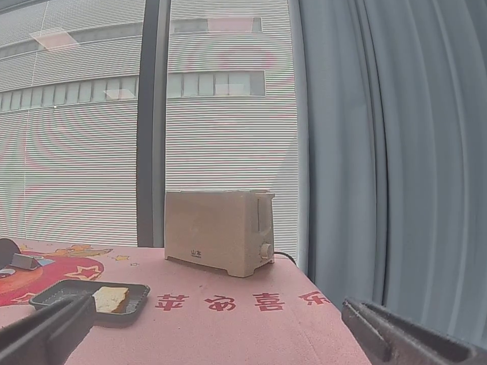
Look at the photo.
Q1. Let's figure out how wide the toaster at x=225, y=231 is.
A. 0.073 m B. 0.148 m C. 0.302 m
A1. B

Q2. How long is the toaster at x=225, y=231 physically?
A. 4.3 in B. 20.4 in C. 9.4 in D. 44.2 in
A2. C

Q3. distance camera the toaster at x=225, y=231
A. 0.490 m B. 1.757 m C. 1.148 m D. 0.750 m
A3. A

